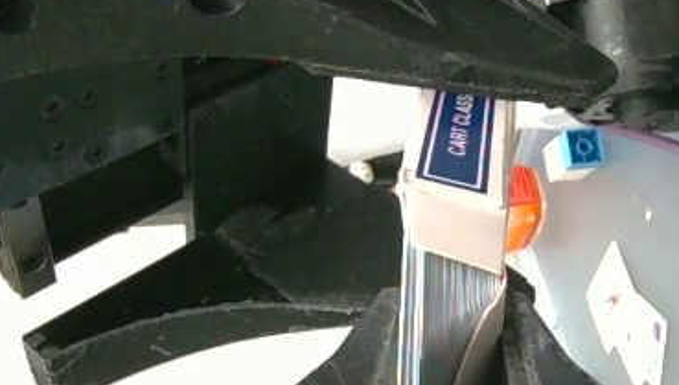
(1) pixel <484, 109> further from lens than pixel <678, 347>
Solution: no
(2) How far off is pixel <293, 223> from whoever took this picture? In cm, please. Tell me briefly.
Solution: Roughly 22.0 cm.
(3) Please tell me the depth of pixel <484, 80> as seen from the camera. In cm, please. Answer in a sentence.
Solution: Pixel <484, 80> sits about 15.4 cm away.
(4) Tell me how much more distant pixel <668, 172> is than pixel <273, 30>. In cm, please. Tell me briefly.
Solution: Close to 41.3 cm.
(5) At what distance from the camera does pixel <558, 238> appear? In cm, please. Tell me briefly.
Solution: 79.5 cm.
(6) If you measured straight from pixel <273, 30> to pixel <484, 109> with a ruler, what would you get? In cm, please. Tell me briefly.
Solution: Roughly 4.2 cm.
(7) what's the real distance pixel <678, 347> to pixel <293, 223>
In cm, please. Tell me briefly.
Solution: Approximately 45.1 cm.
